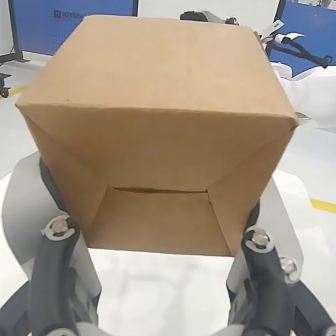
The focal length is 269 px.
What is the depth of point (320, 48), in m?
2.524
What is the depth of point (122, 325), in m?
0.300
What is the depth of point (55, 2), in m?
2.909
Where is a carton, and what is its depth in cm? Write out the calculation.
Pixel: (154, 113)
Edge pixels: (27, 126), (288, 144)
Apparent size = √((288 - 27)² + (144 - 126)²) = 262 px
Real size ≈ 8.3 cm
Depth = focal length × real size / apparent size = 269 × 8.3 / 262 = 8.5 cm
